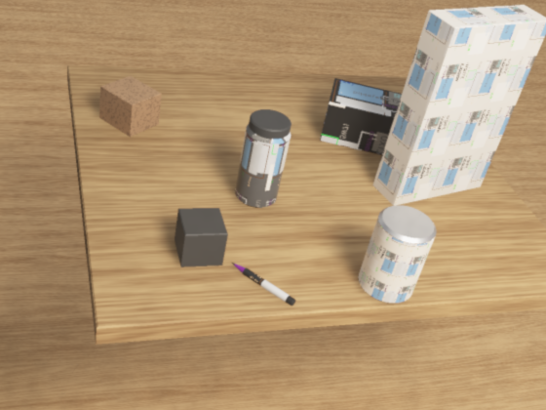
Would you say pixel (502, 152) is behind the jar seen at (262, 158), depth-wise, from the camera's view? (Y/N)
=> Y
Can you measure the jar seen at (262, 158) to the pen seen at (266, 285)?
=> 18.6 cm
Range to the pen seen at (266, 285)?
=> 92.0 cm
